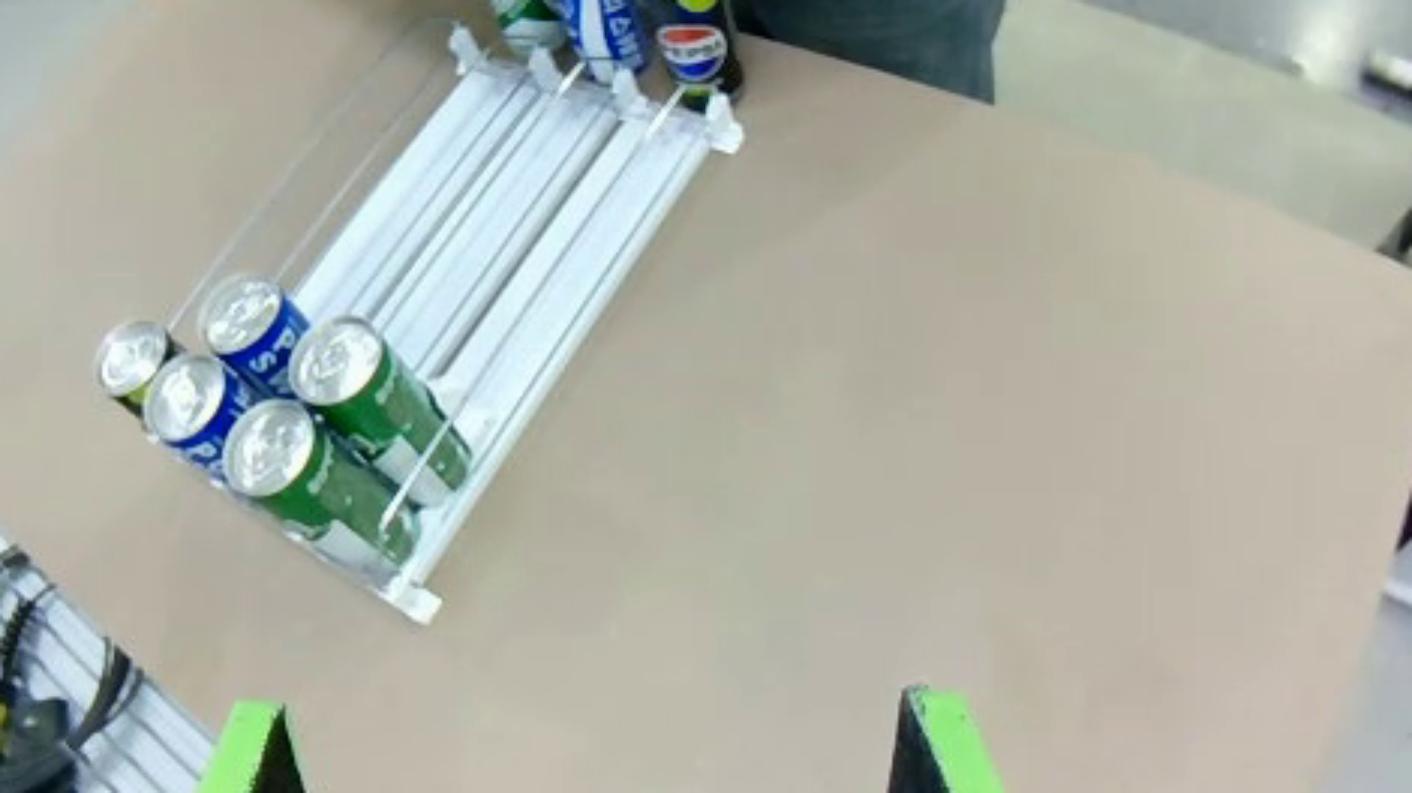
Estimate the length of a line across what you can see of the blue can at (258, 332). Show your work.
Physical span ≈ 4.7 cm
Opposite edges: (231, 367), (285, 298)
Span in pixels = sqrt((285 - 231)^2 + (367 - 298)^2) = 88 px
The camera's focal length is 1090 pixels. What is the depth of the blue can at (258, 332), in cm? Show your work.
Distance = focal length * physical span / span in pixels = 1090 * 4.7 / 88 = 58.2 cm
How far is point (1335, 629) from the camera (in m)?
0.47
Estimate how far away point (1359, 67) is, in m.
1.64
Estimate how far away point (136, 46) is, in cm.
97.7
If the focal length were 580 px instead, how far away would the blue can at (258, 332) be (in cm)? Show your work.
Distance = focal length * physical span / span in pixels = 580 * 4.7 / 88 = 31.0 cm
